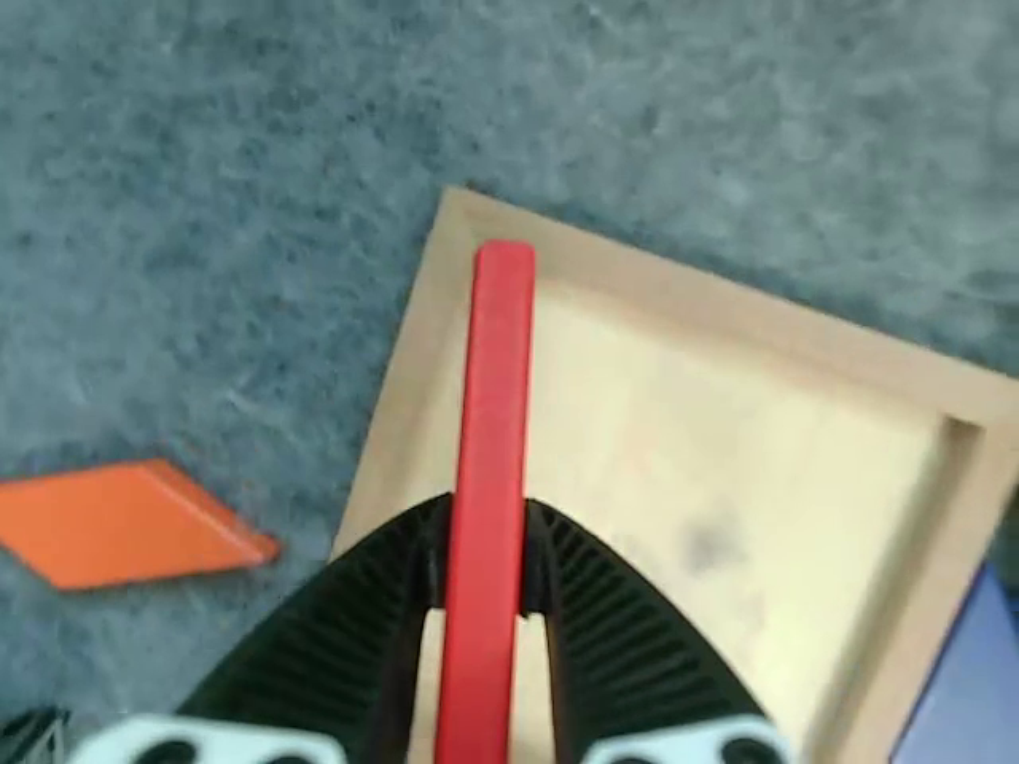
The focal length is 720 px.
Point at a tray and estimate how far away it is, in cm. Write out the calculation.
Location: (801, 470)
Edges: (384, 386), (966, 588)
Apparent span = √((966 − 384)² + (588 − 386)²) = 616 px
True span ≈ 12.0 cm
Distance from the camera = focal length × true span / apparent span = 720 × 12.0 / 616 = 14.0 cm
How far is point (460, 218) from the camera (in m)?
0.141
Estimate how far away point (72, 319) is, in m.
0.160
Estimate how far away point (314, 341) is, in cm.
15.5
